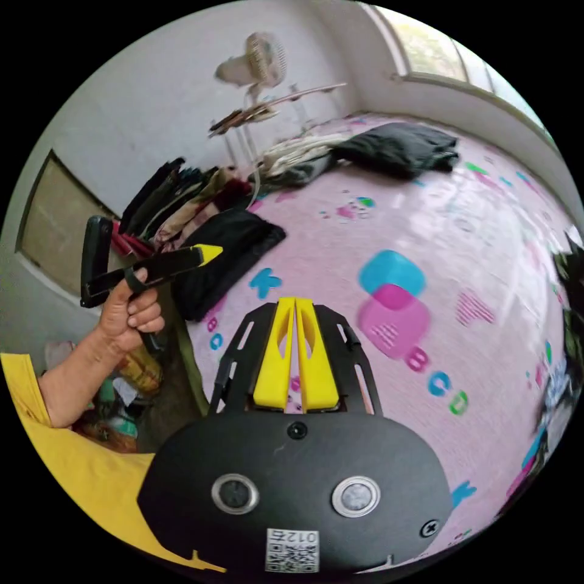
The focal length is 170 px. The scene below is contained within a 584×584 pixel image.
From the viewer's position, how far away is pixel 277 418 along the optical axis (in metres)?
0.05

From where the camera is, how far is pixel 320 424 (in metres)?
0.04

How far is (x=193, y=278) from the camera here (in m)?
0.45

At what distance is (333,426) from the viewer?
0.146 feet

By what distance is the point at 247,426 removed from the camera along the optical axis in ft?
0.14

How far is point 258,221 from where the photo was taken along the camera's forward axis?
19.53 inches

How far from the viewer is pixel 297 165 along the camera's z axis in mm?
574

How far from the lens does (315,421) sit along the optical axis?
46 mm

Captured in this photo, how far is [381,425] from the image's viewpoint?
43 mm
